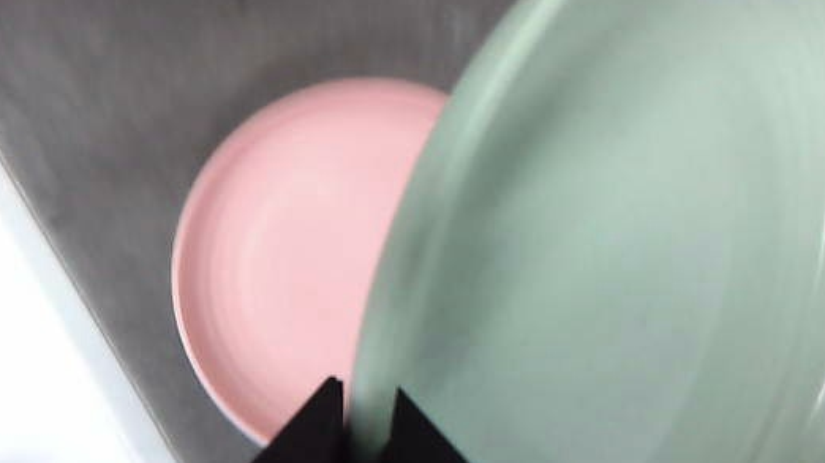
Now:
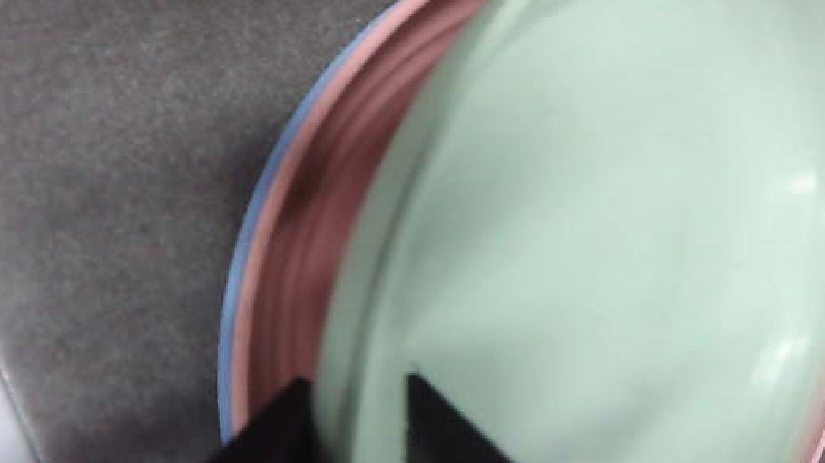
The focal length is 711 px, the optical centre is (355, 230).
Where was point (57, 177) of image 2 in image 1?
[113, 257]
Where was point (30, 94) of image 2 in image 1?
[98, 227]
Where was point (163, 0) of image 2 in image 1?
[142, 178]
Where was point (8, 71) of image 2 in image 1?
[89, 221]
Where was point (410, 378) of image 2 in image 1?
on the gripper
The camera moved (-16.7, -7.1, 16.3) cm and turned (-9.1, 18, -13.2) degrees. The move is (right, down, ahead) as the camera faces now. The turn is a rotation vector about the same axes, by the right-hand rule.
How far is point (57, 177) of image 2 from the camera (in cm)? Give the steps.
Match in image 1: (113, 257)
Lens distortion: small
Corrected for the turn = (113, 257) rotated by (9.1, -18, 13.2) degrees = (-166, 41)
Shift in x = -166 - 57 = -223 px
Pixels from centre = -166 - 355 = -521 px
Depth = (focal length * move right - pixels from centre * move ahead) / shift = (711 * (-16.7) - (-521) * 16.3) / (-223) = (-11873.7 - (-8492.3)) / (-223) = -3381.4 / (-223) = 15.2 cm
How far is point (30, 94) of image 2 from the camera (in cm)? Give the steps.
Match in image 1: (98, 227)
Lens distortion: small
Corrected for the turn = (98, 227) rotated by (9.1, -18, 13.2) degrees = (-182, 0)
Shift in x = -182 - 30 = -212 px
Pixels from centre = -182 - 355 = -537 px
Depth = (focal length * move right - pixels from centre * move ahead) / shift = (711 * (-16.7) - (-537) * 16.3) / (-212) = (-11873.7 - (-8753.1)) / (-212) = -3120.6 / (-212) = 14.7 cm
